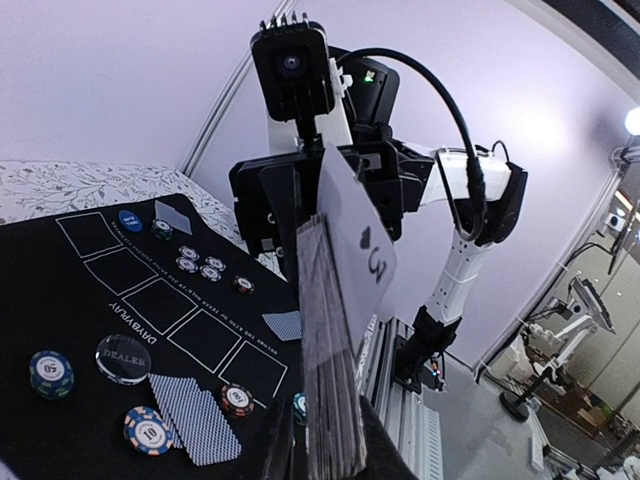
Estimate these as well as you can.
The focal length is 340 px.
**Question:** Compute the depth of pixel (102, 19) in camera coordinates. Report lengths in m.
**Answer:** 0.438

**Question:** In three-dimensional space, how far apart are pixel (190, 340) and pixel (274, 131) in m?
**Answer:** 0.308

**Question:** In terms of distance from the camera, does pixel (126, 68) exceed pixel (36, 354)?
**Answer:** Yes.

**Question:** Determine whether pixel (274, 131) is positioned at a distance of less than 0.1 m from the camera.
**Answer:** No.

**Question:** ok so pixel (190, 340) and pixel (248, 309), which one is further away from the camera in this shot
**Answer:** pixel (248, 309)

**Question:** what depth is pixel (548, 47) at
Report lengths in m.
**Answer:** 0.679

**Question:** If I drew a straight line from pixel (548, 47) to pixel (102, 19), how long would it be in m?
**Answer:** 1.044

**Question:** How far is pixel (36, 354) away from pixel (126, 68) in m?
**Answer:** 0.583

